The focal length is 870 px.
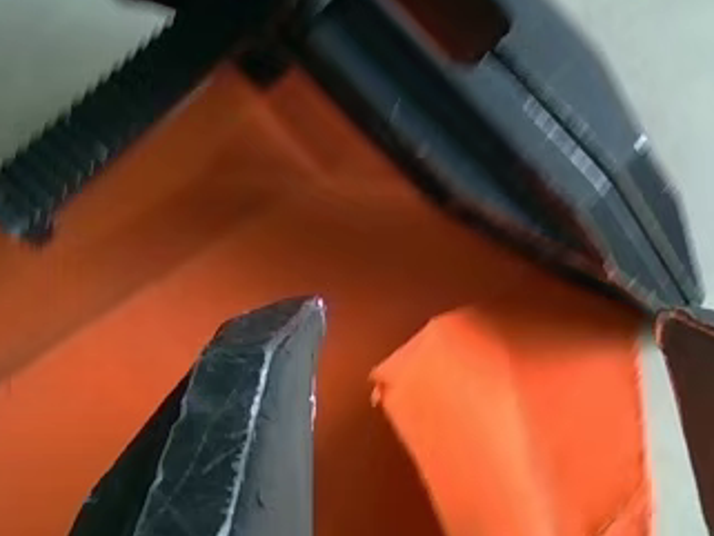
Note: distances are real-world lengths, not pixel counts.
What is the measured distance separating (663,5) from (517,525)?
0.353 feet

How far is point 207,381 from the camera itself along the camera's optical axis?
0.08 metres

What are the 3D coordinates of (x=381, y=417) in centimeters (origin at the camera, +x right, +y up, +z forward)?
(0.4, -2.1, 12.3)

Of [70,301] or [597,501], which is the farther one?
[70,301]

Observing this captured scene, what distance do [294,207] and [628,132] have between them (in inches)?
2.31

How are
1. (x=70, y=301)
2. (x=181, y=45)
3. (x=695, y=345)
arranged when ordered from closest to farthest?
(x=695, y=345) < (x=181, y=45) < (x=70, y=301)

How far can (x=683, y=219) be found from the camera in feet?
0.41

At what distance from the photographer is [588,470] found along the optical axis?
11.7cm

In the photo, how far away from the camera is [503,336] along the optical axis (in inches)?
5.13

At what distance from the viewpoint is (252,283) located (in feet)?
0.47

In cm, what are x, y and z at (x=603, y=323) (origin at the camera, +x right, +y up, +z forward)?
(3.8, -0.9, 13.1)

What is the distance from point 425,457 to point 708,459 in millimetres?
36

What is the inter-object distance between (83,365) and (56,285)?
0.02 meters

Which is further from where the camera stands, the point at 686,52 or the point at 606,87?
the point at 686,52

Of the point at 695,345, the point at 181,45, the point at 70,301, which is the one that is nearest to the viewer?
the point at 695,345

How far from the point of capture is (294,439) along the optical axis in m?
0.08

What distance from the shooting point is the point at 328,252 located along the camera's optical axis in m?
0.14

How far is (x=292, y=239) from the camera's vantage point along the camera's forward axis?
148 mm

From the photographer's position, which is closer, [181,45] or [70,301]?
[181,45]

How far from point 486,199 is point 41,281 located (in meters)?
0.08

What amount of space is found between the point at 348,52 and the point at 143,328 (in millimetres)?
56

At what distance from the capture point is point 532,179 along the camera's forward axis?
0.12m

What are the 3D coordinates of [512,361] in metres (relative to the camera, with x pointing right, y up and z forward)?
(0.023, -0.014, 0.127)
